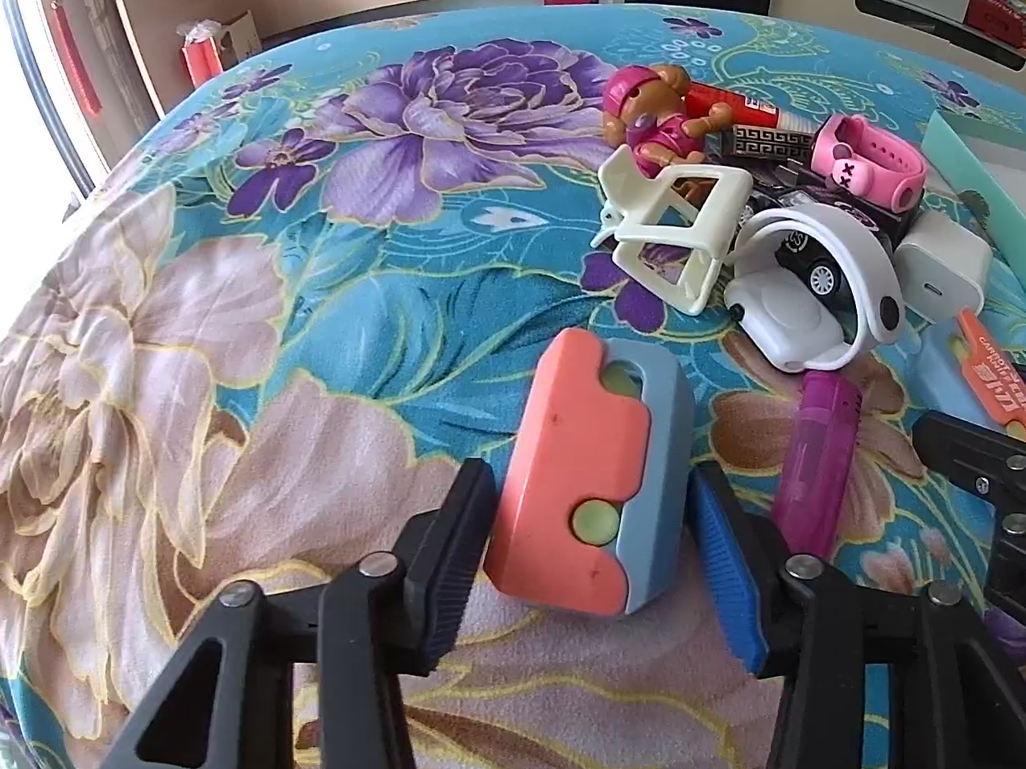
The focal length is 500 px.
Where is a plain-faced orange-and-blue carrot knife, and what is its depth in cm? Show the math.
Position in the image: (589, 481)
Endpoints: (509, 456), (687, 494)
Apparent size = √((687 − 509)² + (494 − 456)²) = 182 px
Real size ≈ 4.2 cm
Depth = focal length × real size ÷ apparent size = 500 × 4.2 ÷ 182 = 11.5 cm
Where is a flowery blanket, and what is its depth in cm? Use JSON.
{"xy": [270, 273], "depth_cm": 17.2}
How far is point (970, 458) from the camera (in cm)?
10.5
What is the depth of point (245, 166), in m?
0.212
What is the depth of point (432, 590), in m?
0.072
